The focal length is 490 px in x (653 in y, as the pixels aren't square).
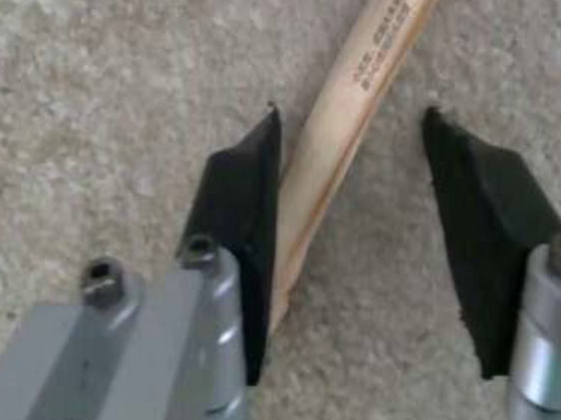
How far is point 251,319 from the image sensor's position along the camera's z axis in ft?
0.307

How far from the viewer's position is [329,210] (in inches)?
5.89

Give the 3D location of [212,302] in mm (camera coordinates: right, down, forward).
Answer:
(-11, 12, 84)

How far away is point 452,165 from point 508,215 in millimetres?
27

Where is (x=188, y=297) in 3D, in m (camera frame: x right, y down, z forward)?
(-0.014, 0.010, 0.078)

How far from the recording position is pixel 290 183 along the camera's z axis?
5.67 inches

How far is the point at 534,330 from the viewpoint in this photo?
84 millimetres

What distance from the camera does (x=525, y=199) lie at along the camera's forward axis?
0.094 meters

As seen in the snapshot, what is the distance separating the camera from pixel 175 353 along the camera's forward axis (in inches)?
2.72

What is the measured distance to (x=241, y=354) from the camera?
92mm

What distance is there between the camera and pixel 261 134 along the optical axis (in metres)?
0.117

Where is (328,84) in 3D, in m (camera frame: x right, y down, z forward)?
(0.014, -0.028, 0.140)

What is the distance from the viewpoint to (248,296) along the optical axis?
9.2 cm

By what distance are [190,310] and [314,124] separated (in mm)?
77
